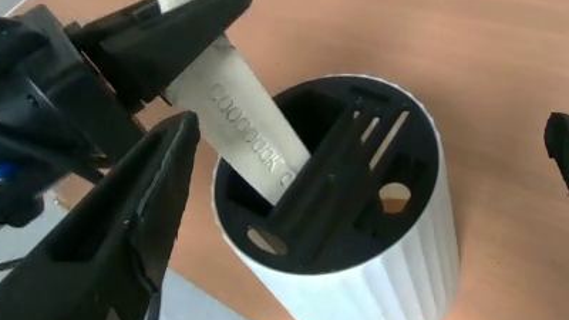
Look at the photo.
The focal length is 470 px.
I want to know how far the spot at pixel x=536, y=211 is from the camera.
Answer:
roughly 43 cm
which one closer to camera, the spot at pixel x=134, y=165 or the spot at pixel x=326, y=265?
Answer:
the spot at pixel x=134, y=165
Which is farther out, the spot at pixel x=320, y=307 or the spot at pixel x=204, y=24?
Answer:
the spot at pixel x=320, y=307
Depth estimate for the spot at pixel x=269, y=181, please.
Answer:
roughly 30 cm
